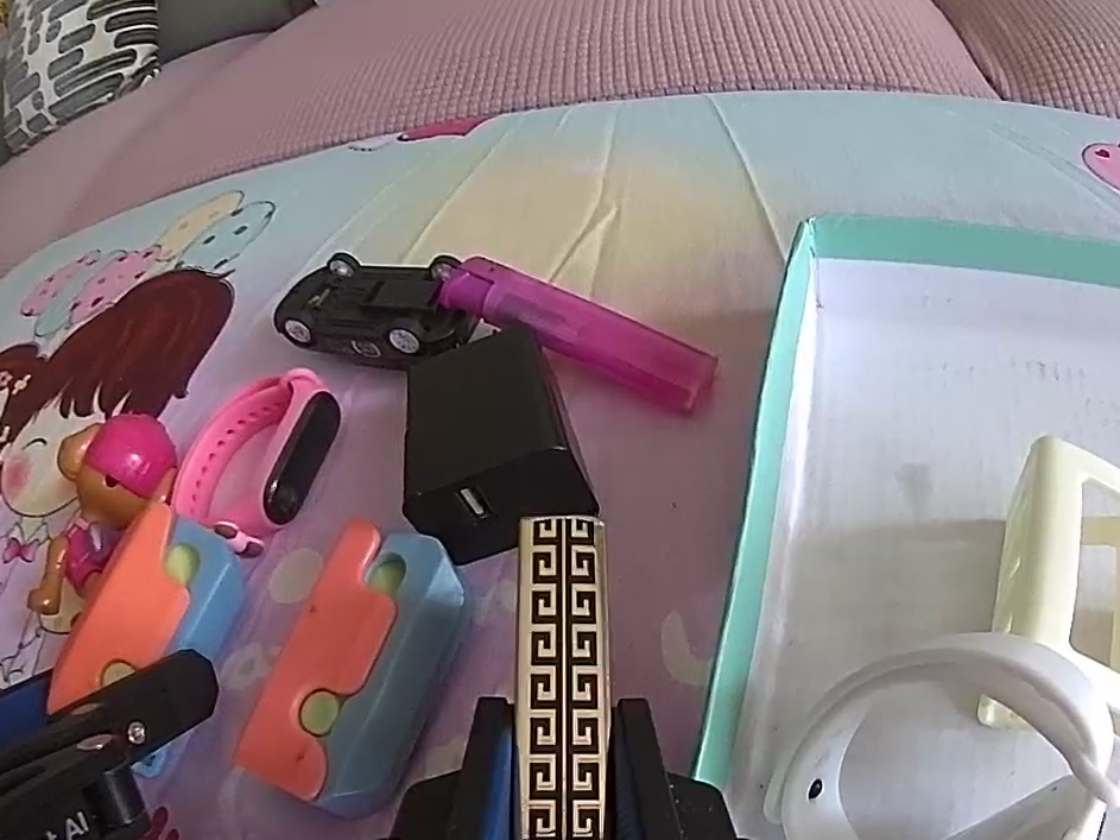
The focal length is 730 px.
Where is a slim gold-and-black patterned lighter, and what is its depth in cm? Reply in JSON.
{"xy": [564, 665], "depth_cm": 11.6}
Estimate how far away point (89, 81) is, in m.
0.752
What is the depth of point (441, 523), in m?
0.175
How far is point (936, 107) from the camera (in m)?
0.245
